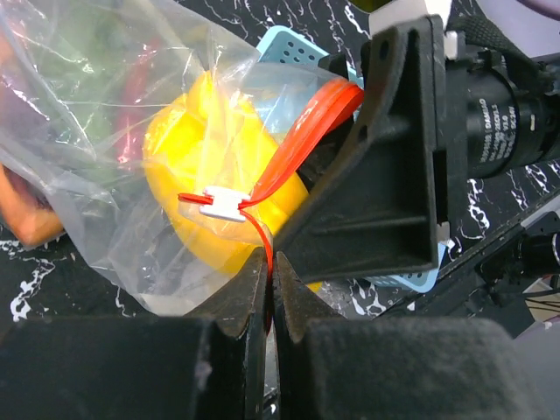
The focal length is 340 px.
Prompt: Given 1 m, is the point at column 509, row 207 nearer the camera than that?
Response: Yes

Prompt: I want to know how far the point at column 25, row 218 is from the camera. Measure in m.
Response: 0.312 m

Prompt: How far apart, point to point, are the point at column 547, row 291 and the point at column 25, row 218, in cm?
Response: 69.1 cm

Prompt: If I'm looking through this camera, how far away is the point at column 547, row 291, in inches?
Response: 20.5 in

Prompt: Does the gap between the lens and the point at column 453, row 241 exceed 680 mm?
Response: No

